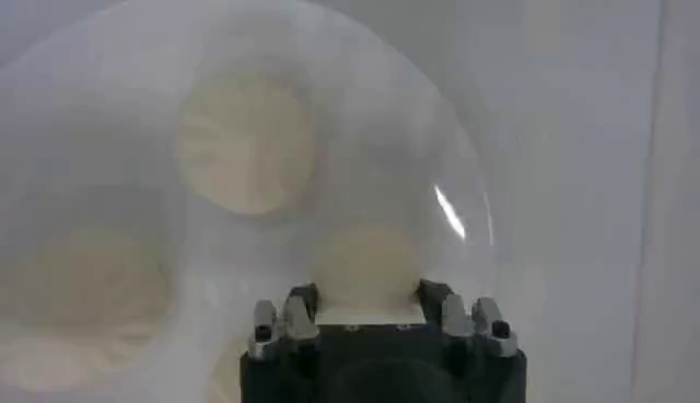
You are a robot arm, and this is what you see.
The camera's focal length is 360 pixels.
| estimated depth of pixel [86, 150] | 8 in |
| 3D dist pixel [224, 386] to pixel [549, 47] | 13 in |
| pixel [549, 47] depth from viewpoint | 11 in |
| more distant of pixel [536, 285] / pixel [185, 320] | pixel [536, 285] |
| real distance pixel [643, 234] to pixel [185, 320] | 15 in |
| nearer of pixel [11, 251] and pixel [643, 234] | pixel [11, 251] |
